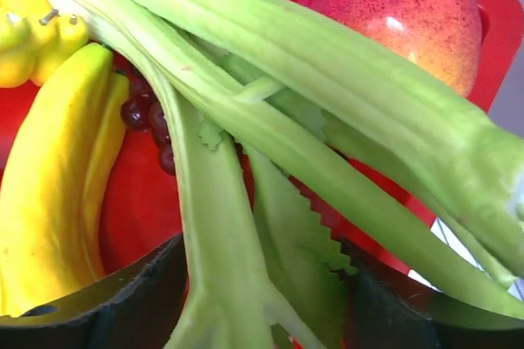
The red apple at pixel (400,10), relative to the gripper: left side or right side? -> right
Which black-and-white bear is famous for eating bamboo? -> The giant panda is famous for eating bamboo.
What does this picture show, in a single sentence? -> A close-up of green celery-like stalks held over a red surface, with yellow banana-shaped fruit, dark red grape-like balls and a reddish round fruit around them.
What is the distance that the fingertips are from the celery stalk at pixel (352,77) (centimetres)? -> around 8.1 cm
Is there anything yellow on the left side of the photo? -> Yes, there is something yellow on the left side.
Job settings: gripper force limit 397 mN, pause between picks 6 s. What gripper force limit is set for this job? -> 397 mN
